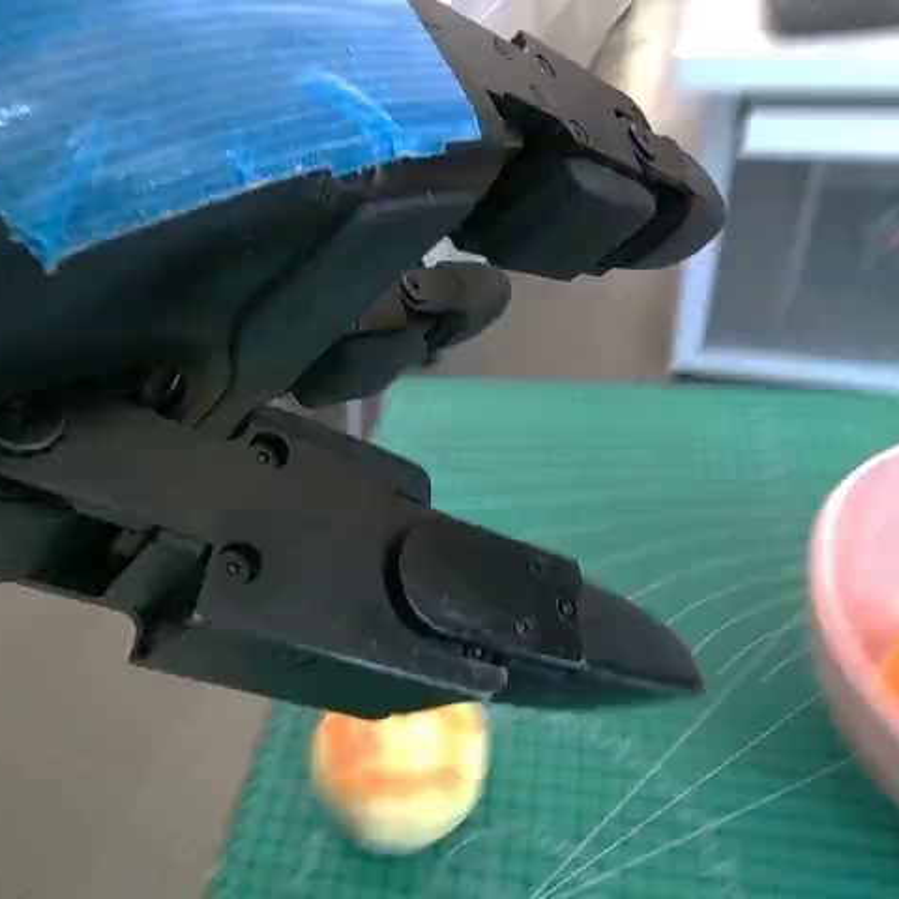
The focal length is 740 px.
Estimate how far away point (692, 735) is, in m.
0.337
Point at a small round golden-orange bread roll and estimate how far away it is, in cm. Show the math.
Location: (399, 778)
Opposite edges: (316, 786), (486, 774)
Size in the image = sqrt((486 - 316)^2 + (786 - 774)^2) = 170 px
Real size ≈ 6.9 cm
Depth = focal length * real size / size in the image = 740 * 6.9 / 170 = 30.0 cm
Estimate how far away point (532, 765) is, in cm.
33.5
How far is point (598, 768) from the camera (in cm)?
33.0
